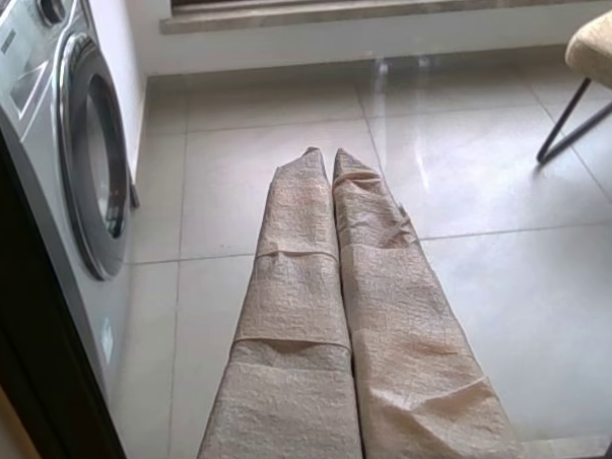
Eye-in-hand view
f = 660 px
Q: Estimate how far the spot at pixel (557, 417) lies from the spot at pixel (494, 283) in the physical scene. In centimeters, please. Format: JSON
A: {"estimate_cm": 32.8}
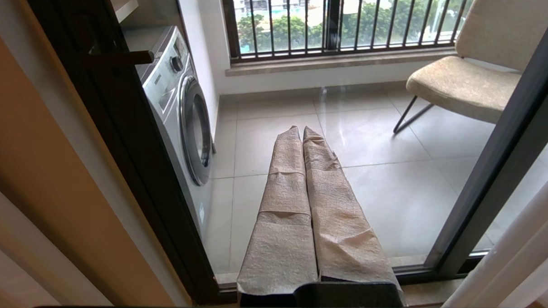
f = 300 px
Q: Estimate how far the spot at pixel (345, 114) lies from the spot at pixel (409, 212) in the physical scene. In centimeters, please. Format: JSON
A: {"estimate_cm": 83.4}
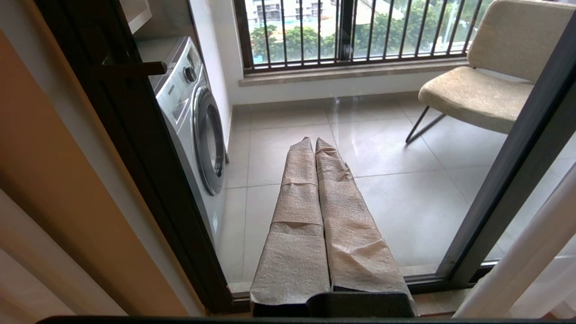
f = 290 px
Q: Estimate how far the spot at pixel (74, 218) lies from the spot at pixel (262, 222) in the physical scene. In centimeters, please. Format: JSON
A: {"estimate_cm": 92.5}
